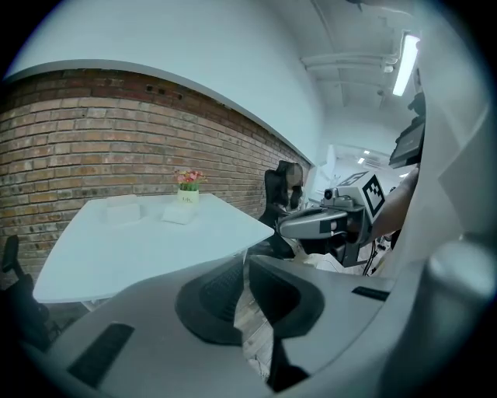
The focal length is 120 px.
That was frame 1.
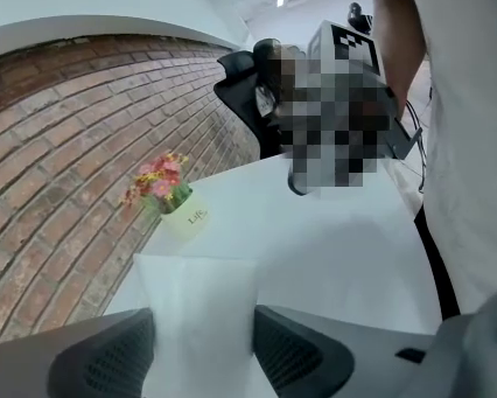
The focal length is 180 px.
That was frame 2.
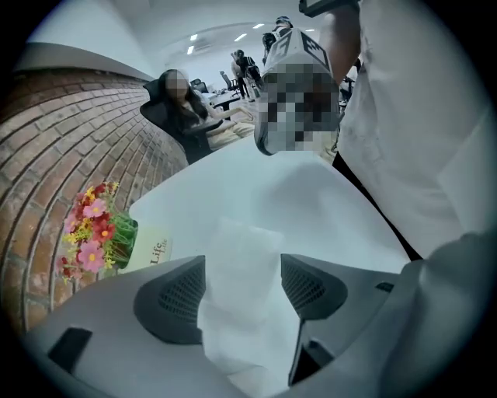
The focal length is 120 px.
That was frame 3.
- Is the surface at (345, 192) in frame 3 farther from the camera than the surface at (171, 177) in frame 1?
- No.
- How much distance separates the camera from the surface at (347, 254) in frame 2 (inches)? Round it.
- 9 inches.
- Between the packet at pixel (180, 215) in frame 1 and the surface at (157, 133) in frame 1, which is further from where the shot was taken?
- The surface at (157, 133) in frame 1.
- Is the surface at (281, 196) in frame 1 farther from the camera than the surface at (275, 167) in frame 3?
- Yes.
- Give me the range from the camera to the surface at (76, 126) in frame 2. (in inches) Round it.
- 13 inches.
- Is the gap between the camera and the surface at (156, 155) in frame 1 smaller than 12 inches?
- No.
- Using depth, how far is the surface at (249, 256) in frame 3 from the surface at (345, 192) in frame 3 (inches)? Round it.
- 8 inches.
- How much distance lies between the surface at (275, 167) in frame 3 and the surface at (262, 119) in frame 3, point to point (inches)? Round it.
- 6 inches.
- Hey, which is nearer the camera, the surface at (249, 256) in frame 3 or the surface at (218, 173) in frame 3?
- The surface at (249, 256) in frame 3.
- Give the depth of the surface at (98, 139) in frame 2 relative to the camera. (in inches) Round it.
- 15 inches.
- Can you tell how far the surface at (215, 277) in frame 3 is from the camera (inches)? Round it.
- 6 inches.
